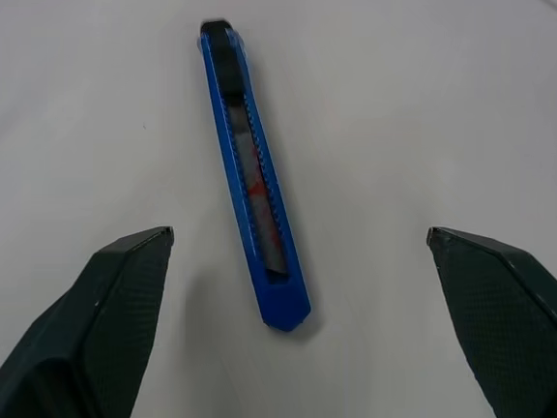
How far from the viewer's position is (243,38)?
16.0 centimetres

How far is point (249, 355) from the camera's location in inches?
4.28

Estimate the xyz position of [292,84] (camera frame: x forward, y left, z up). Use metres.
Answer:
(0.151, -0.005, 0.049)

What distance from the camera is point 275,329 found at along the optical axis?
112 millimetres

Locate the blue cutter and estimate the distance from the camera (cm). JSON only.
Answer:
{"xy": [251, 173], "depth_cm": 12.4}

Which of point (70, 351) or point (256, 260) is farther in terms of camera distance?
point (256, 260)

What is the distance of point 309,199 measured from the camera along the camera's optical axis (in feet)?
0.43

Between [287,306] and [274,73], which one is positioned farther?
[274,73]

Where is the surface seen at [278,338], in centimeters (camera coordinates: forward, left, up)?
(11.2, 0.0, -3.8)

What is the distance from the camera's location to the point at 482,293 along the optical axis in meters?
0.08

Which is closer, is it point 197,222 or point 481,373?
point 481,373

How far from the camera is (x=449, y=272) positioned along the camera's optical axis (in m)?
0.09

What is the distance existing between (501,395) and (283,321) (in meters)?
0.05

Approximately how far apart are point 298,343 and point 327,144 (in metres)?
0.07

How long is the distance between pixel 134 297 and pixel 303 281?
5.1 centimetres

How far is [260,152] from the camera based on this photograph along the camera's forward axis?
12.8 cm

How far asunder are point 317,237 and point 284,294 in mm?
24

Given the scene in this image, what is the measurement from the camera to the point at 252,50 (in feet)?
0.52
